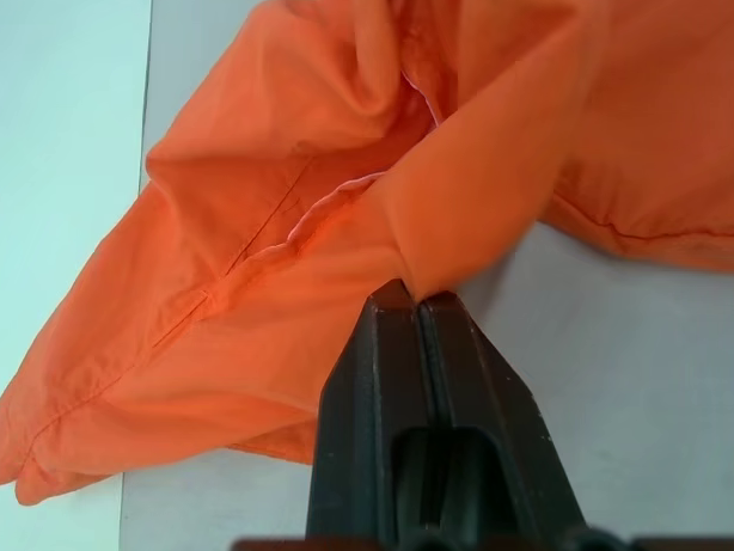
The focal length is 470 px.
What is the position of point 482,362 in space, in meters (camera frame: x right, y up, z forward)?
(0.017, -0.013, 0.069)

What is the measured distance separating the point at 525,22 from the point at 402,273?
0.05m

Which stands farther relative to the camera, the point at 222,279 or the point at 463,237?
the point at 222,279

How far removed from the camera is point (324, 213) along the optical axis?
0.458ft

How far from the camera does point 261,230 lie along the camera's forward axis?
15.1cm

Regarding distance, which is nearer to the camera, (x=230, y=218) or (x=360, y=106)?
(x=360, y=106)

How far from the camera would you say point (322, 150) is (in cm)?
12.5

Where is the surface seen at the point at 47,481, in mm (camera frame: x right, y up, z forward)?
(-127, -82, 183)

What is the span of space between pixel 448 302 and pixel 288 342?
0.171 ft

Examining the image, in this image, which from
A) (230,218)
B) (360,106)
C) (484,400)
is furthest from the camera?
(230,218)

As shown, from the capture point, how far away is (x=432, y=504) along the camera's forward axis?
6.5 centimetres

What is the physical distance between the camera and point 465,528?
64 mm

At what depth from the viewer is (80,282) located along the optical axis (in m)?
0.18

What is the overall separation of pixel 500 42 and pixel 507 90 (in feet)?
0.05

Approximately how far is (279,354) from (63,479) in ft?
0.43

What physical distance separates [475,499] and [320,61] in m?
0.10

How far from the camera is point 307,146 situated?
0.403ft

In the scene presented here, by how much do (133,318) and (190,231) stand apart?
0.151 ft

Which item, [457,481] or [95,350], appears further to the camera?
[95,350]

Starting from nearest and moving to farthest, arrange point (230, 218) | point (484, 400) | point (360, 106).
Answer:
point (484, 400)
point (360, 106)
point (230, 218)

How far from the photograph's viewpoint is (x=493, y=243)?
87 millimetres

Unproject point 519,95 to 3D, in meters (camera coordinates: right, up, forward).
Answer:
(0.025, 0.029, 0.076)

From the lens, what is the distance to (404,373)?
65 mm
